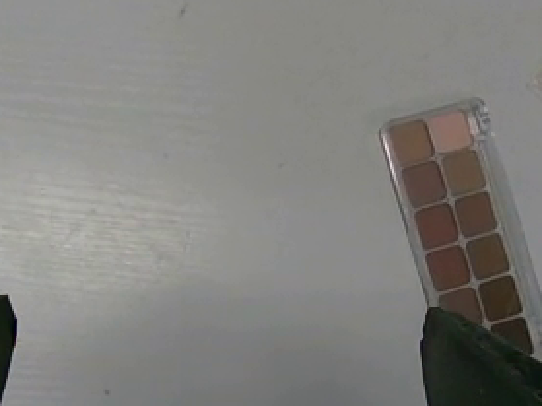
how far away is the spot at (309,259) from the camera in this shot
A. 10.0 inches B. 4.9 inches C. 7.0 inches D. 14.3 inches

D. 14.3 inches

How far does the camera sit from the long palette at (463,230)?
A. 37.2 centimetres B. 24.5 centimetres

A. 37.2 centimetres

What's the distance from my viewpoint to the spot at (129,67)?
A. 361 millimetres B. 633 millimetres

A. 361 millimetres

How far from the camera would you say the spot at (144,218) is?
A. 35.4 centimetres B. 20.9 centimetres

A. 35.4 centimetres

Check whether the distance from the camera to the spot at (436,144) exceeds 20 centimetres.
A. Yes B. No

A. Yes

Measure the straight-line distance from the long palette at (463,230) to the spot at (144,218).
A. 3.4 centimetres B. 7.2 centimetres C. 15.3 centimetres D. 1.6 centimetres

C. 15.3 centimetres

